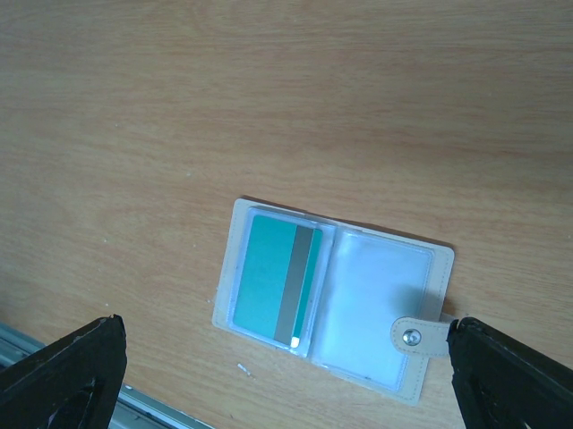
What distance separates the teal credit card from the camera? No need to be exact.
0.25 metres.
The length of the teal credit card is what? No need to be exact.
0.09 metres.
